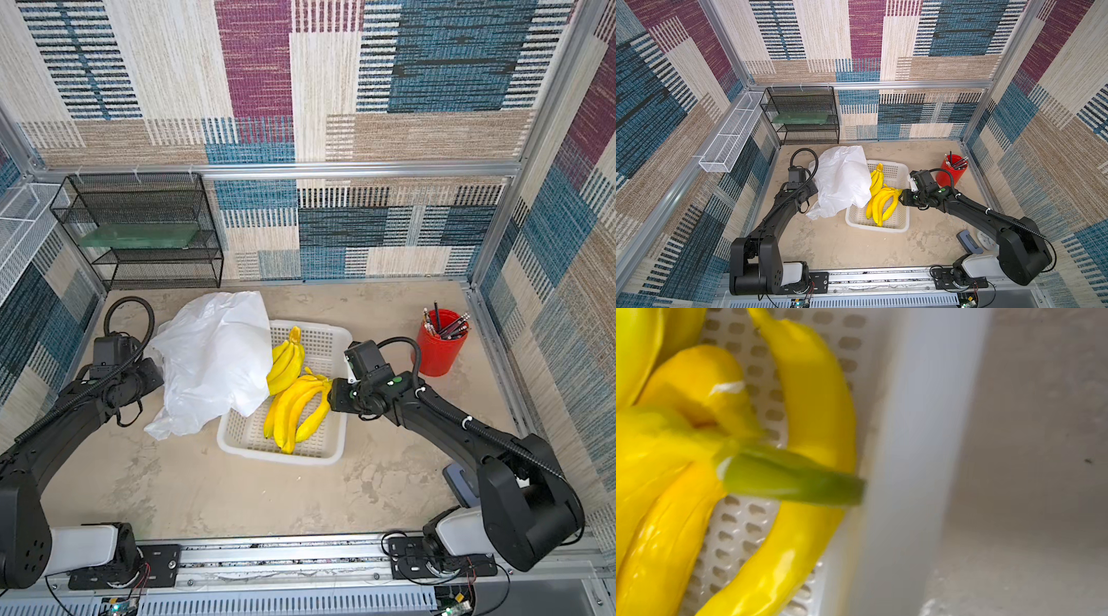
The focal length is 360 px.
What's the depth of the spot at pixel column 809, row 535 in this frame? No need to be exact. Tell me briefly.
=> 5 inches from the camera.
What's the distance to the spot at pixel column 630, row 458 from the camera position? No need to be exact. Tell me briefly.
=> The spot at pixel column 630, row 458 sits about 5 inches away.
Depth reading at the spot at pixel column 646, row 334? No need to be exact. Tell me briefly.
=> Around 5 inches.
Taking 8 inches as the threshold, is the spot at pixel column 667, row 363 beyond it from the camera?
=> no
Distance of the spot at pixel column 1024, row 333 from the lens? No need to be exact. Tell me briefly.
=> Its depth is about 6 inches.
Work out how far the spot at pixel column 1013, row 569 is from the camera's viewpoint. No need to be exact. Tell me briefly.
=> Roughly 7 inches from the viewpoint.
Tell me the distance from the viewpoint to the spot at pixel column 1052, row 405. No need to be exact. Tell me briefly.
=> Approximately 6 inches.
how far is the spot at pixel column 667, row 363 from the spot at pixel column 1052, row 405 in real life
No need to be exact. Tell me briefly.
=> Roughly 6 inches in a straight line.
